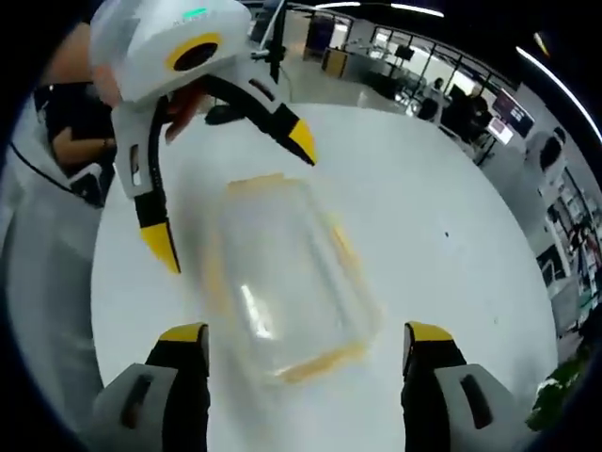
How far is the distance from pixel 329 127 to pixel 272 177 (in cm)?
24.3

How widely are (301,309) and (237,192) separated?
0.184 m

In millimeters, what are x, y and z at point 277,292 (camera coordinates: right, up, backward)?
(-28, -67, -210)

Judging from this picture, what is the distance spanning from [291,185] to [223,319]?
0.700ft

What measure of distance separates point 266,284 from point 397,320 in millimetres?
165

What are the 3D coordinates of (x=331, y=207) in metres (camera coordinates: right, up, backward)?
(0.040, 0.034, -0.290)

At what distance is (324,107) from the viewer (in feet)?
1.698

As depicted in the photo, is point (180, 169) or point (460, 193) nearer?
point (180, 169)

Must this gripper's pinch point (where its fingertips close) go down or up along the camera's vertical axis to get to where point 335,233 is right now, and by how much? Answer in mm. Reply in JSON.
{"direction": "up", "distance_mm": 53}

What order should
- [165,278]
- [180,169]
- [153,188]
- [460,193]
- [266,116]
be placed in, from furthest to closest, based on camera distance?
[460,193] → [180,169] → [165,278] → [266,116] → [153,188]

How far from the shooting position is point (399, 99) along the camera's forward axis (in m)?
3.370

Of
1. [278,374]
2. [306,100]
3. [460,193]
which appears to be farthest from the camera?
[306,100]

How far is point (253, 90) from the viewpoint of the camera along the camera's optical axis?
4.56 inches

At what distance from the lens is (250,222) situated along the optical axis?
0.827 ft

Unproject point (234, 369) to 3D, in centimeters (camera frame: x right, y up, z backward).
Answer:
(-6.9, -13.8, -15.5)

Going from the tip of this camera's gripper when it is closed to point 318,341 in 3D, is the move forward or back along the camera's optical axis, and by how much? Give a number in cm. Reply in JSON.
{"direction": "forward", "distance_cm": 5.8}

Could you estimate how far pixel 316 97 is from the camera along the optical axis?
2451 millimetres

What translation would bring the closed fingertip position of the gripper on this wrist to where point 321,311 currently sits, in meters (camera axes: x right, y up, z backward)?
(0.008, -0.032, -0.078)

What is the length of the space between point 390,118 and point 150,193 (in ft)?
2.490

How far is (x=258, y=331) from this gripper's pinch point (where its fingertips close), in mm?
93

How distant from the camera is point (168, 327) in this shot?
16.2 cm

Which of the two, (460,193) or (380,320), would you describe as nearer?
(380,320)

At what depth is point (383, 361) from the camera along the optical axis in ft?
0.588

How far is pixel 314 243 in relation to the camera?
252 millimetres

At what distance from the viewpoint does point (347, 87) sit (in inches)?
125.34

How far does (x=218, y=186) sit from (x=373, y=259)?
0.809ft

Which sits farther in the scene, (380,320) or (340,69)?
(340,69)
